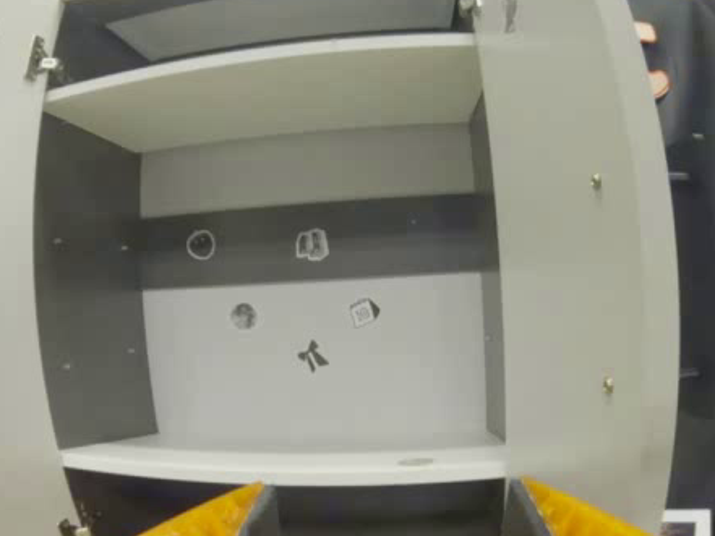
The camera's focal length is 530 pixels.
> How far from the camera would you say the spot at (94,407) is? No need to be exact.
About 535 mm.
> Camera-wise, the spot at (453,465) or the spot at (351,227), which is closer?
The spot at (453,465).
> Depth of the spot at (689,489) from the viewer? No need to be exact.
About 853 mm.
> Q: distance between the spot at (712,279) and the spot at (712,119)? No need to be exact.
About 394 mm.
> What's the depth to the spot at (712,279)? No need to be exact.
About 858 mm.
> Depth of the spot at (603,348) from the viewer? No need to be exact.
About 205 mm.
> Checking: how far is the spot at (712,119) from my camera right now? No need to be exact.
About 880 mm.
